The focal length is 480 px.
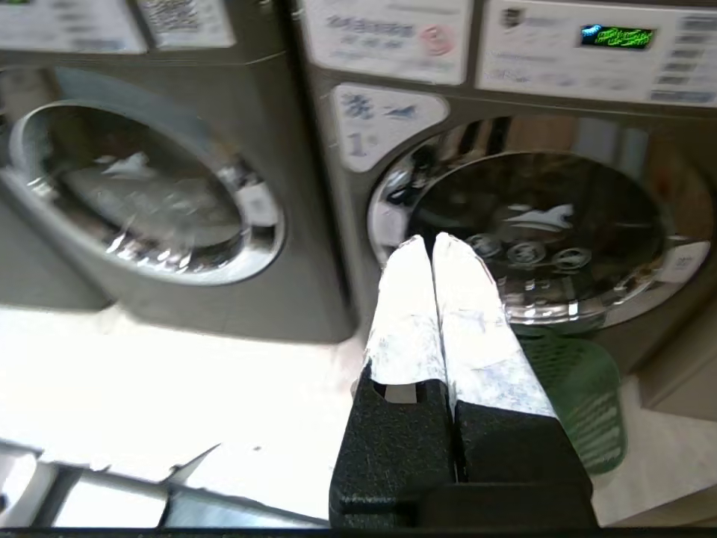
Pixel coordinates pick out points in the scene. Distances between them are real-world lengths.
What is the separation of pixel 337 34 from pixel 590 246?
1.626 feet

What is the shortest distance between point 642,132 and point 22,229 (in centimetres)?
127.1

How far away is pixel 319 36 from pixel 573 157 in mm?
347

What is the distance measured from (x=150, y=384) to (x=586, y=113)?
1227mm

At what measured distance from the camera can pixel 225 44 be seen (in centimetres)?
62.4

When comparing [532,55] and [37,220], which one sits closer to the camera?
[532,55]

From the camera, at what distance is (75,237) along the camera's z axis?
42.01 inches

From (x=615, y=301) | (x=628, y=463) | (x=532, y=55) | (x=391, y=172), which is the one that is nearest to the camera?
(x=532, y=55)

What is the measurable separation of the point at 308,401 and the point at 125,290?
543 millimetres

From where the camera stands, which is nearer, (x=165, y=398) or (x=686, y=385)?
(x=686, y=385)

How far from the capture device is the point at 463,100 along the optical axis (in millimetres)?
569

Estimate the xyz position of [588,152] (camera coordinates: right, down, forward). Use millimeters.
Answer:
(290, -147, 593)

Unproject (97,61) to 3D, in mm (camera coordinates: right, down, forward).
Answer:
(-347, -277, 672)

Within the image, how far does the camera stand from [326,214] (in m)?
0.919

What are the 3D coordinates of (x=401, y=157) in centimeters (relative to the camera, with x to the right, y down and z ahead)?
(6.1, -15.5, 67.7)

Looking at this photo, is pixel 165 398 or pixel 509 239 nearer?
pixel 509 239

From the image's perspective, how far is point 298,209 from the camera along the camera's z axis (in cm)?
88.8

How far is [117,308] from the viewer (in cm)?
147.6

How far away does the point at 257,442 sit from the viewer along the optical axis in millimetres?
1202

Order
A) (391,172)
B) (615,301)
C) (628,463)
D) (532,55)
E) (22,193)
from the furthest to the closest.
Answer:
(628,463), (22,193), (615,301), (391,172), (532,55)

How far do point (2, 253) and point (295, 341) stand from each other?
74.9 centimetres

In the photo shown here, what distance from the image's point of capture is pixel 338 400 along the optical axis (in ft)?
4.052

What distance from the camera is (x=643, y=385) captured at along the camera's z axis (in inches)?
44.75
